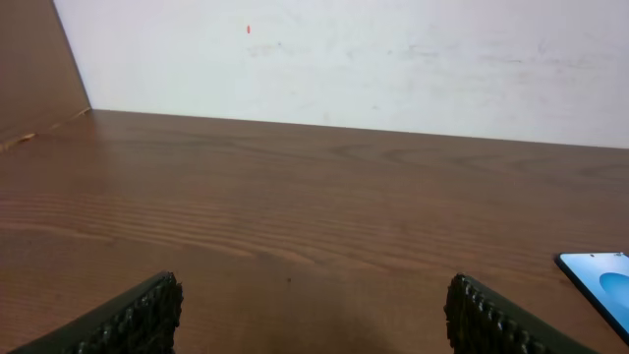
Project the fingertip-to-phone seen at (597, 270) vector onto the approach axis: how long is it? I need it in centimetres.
16.7 centimetres

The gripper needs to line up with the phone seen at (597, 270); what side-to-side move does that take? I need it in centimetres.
right 27.4 centimetres

